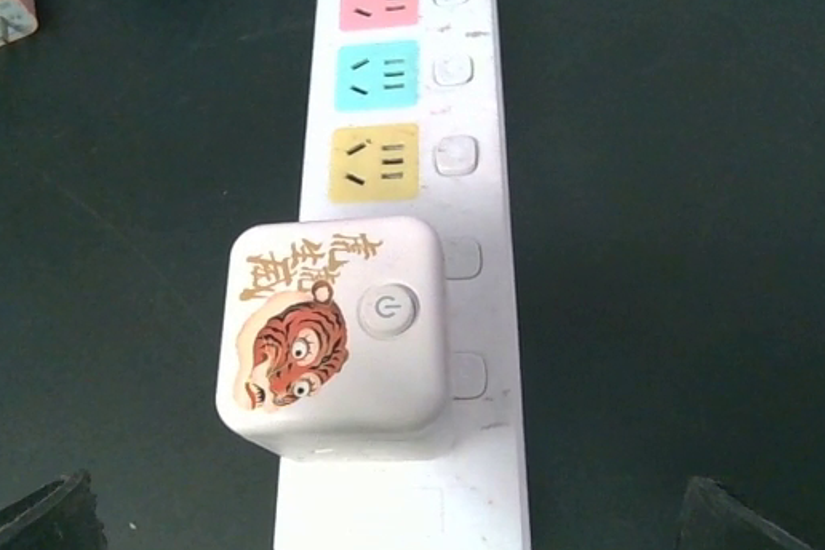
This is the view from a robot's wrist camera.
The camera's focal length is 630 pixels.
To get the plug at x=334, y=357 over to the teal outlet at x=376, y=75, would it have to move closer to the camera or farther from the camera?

Farther.

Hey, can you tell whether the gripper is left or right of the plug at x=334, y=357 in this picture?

Right.

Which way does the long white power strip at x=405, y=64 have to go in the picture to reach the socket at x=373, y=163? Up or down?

Down.

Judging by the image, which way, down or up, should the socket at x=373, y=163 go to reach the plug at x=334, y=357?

Down.

